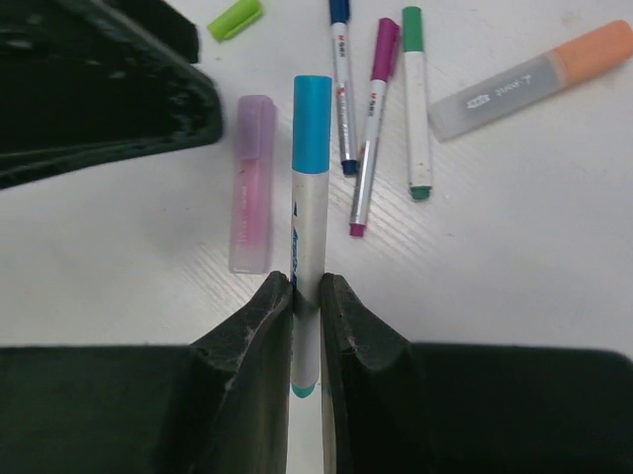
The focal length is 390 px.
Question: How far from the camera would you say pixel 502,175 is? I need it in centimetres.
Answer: 23.5 centimetres

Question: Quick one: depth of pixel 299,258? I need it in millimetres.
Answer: 137 millimetres

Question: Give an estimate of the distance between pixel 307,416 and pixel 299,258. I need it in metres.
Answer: 0.149 metres

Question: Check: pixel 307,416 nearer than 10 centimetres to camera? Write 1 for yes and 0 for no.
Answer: 0

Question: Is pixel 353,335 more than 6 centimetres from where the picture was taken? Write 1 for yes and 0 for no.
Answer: 1

